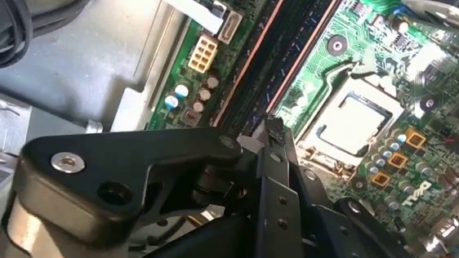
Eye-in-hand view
Question: Can you estimate how wide the square silver processor seen at (362, 111) actually is, in inches?
Answer: Roughly 2.2 in

